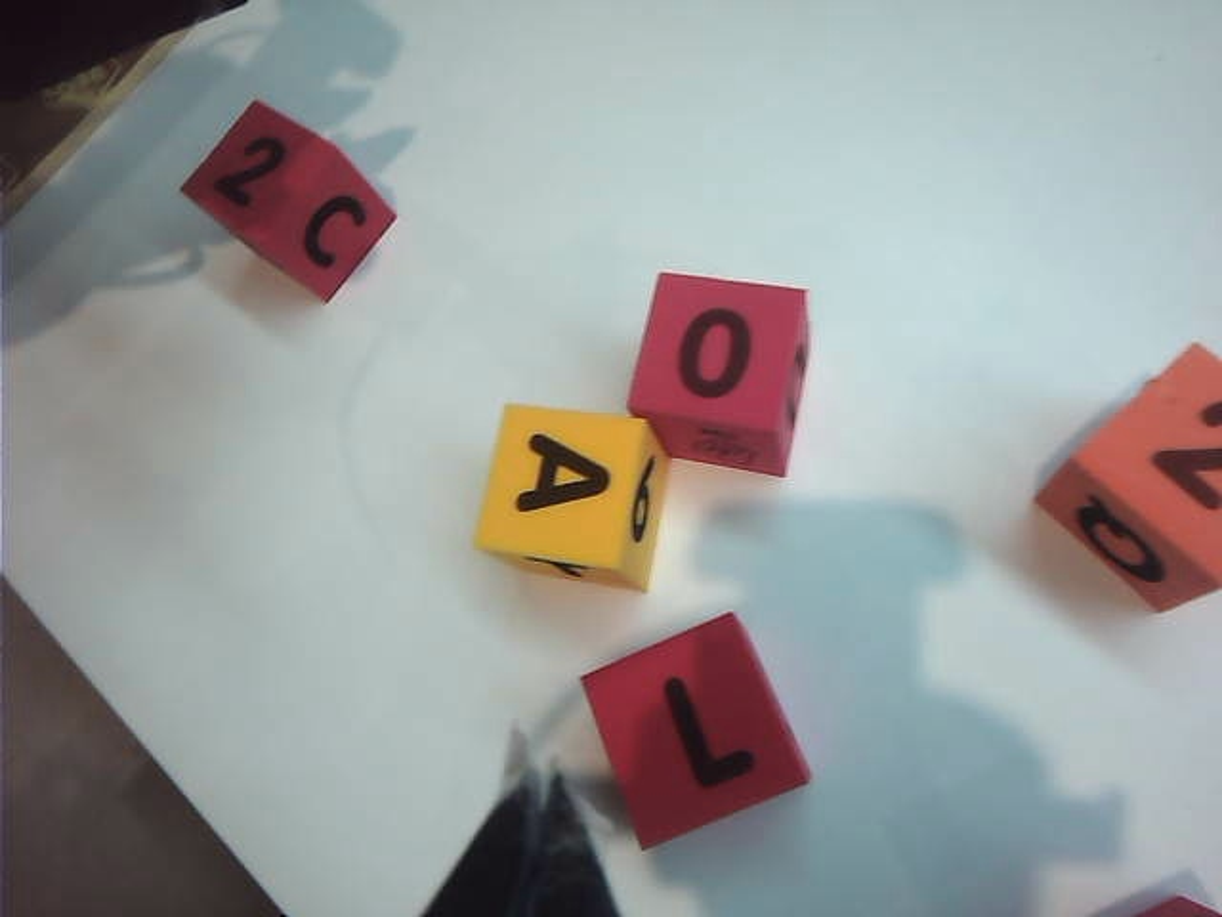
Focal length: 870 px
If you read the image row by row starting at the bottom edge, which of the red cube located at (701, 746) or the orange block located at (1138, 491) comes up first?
the red cube
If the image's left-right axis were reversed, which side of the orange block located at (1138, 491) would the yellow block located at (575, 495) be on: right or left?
right
